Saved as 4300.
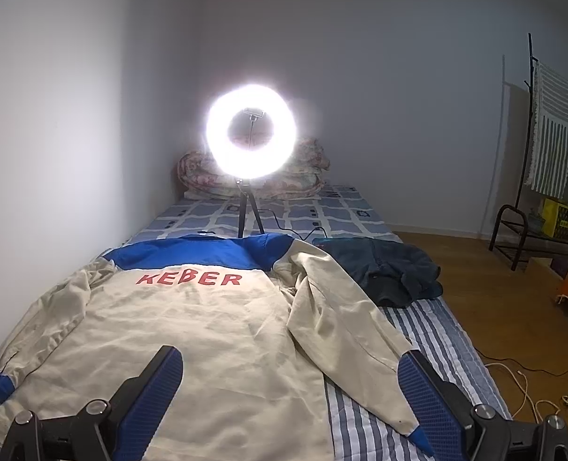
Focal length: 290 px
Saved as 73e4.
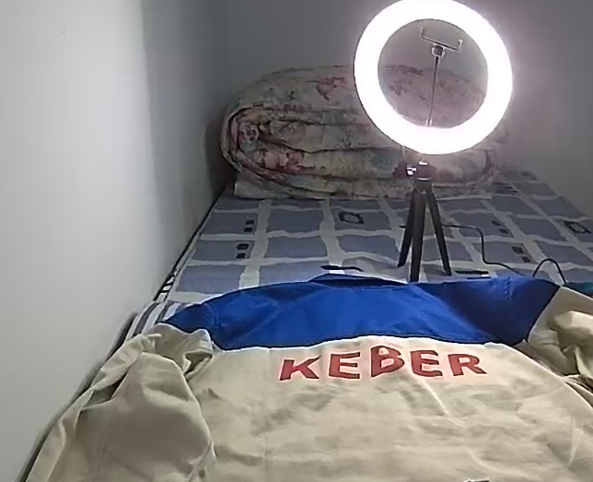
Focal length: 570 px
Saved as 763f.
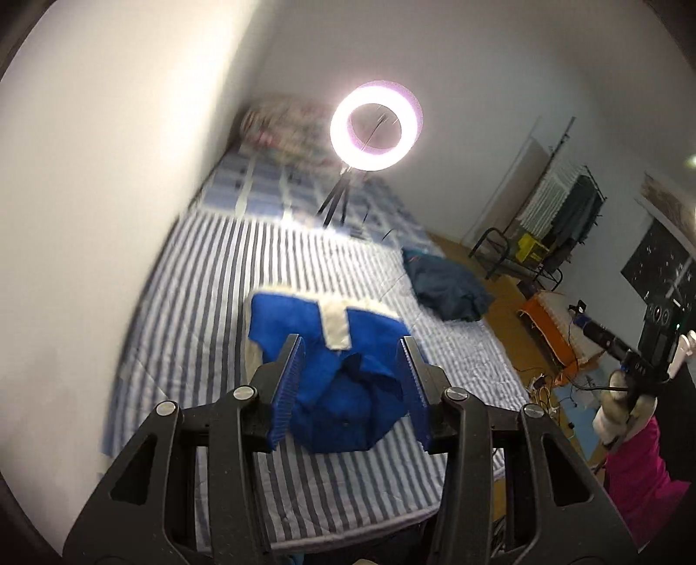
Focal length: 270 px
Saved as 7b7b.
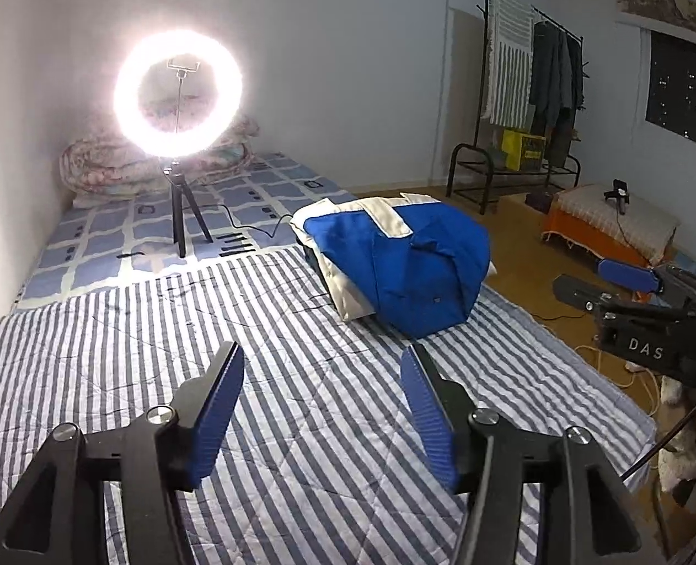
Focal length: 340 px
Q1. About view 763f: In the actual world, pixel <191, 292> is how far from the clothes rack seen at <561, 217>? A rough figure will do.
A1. Estimated: 284 cm.

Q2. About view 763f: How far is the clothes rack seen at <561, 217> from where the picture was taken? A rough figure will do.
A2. That's 193 cm.

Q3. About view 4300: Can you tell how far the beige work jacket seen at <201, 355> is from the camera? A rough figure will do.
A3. 44 cm from the camera.

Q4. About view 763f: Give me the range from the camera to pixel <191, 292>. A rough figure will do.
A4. It's about 44 cm away.

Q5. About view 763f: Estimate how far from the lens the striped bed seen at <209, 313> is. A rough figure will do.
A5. Roughly 43 cm from the viewpoint.

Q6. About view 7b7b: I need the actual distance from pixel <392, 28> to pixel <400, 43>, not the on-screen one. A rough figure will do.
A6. I get 11 cm.

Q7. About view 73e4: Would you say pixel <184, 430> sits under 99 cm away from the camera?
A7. Yes

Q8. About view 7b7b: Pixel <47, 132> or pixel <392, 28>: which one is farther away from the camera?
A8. Pixel <392, 28>.

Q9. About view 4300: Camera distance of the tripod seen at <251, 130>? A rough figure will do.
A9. 110 cm from the camera.

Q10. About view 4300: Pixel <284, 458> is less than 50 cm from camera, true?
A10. Yes

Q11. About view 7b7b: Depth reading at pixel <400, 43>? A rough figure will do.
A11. Close to 167 cm.

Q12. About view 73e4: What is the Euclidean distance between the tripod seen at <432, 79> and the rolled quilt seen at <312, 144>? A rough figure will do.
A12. Somewhere around 53 cm.

